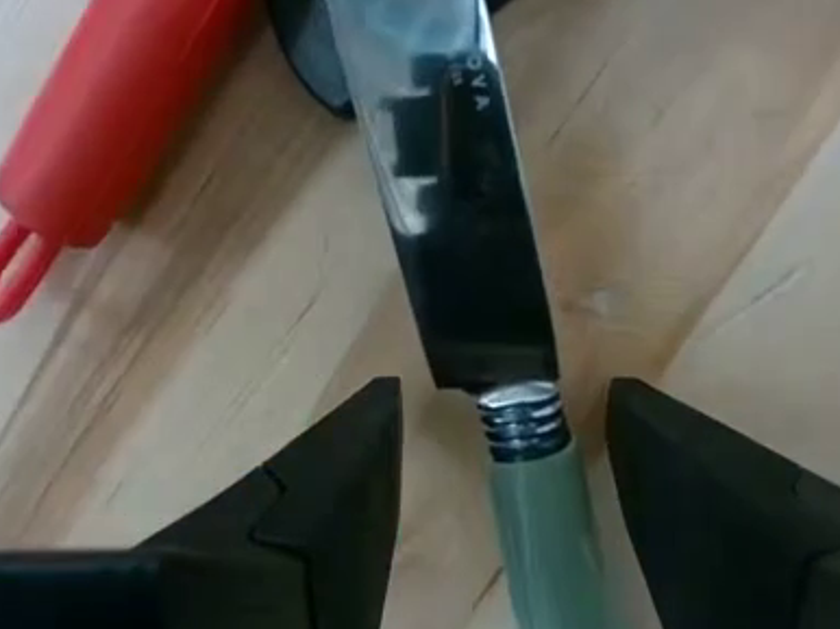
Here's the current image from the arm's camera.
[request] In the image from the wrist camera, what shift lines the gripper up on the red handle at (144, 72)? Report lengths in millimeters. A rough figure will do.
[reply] About 52mm left and 50mm up.
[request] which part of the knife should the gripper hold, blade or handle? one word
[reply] Handle
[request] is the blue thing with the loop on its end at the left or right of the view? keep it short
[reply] It's red, not blue, and on the left
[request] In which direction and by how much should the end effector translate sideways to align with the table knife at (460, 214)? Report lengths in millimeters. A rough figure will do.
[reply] Roughly 8mm left.
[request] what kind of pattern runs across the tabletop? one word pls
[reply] Woodgrain
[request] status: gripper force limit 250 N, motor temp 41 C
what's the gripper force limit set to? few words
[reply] 250 N
